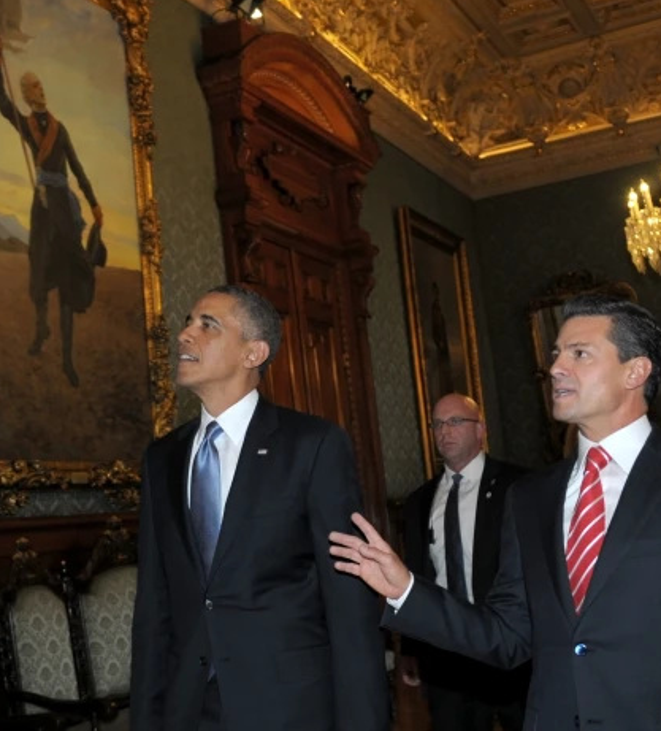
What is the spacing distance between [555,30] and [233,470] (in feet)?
30.2

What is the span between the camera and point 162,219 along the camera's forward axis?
6378 mm

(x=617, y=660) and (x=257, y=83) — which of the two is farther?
(x=257, y=83)

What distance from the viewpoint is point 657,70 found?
1113 centimetres

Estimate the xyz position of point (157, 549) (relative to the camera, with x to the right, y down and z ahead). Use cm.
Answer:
(-42, 45, 273)

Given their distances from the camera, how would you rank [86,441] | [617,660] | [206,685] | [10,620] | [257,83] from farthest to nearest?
1. [257,83]
2. [86,441]
3. [10,620]
4. [206,685]
5. [617,660]

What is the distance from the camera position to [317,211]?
819cm

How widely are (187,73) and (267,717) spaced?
17.0 feet

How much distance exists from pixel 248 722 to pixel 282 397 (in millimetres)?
4851

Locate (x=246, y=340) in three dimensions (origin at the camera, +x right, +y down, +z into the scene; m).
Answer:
(-0.21, -0.06, 2.79)

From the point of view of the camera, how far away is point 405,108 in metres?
9.96

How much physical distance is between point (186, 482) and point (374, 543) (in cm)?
60

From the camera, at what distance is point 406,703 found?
7464 mm

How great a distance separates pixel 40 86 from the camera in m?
5.44

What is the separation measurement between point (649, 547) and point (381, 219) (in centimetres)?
769

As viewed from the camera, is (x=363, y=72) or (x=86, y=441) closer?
(x=86, y=441)

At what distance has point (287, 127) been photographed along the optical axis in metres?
7.66

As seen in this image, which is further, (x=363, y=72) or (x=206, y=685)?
(x=363, y=72)

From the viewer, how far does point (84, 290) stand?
551cm

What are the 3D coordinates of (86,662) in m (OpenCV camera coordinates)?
(-1.02, 1.24, 4.69)

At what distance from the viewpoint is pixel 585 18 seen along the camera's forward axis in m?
10.6

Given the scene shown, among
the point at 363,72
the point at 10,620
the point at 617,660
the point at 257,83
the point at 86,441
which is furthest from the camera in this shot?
the point at 363,72

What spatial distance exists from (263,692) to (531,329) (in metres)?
9.36
